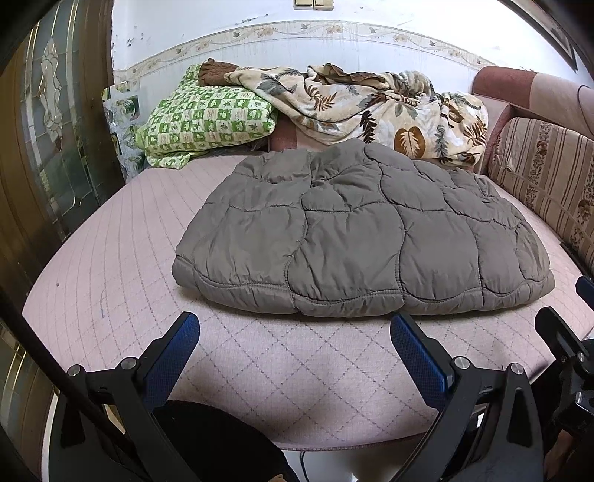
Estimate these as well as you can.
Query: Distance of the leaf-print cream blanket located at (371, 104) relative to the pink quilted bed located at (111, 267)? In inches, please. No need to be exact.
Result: I'd say 33 in.
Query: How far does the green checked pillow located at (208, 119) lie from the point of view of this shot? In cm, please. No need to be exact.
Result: Its depth is about 59 cm.
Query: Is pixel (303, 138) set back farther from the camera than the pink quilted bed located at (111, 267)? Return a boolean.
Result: True
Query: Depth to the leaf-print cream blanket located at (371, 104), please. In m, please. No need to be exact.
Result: Depth: 0.63 m.
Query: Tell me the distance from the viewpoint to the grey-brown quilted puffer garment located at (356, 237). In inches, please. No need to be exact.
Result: It's 8 in away.
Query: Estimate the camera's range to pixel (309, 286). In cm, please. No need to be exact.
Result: Looks like 19 cm.
